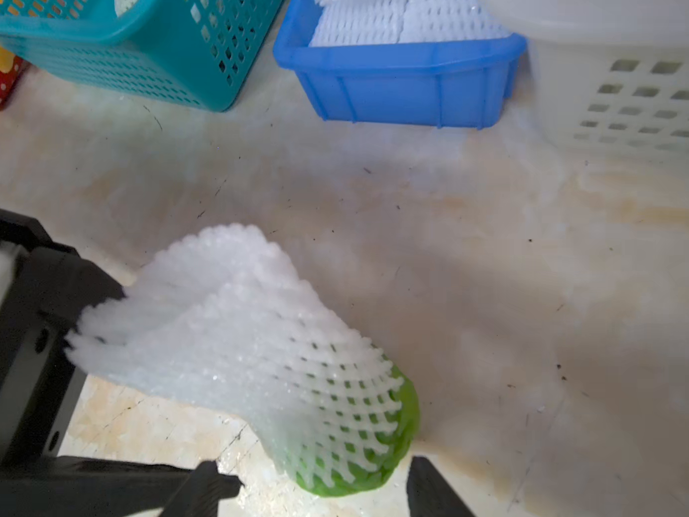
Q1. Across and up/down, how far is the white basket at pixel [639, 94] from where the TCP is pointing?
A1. Right 5.1 inches and up 3.7 inches

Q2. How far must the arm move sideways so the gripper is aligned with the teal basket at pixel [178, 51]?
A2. Left 3.4 inches

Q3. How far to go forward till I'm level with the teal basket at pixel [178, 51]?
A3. 7.8 inches

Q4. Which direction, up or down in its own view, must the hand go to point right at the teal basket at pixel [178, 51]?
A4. Up

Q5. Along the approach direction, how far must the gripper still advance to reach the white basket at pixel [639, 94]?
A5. 3.5 inches

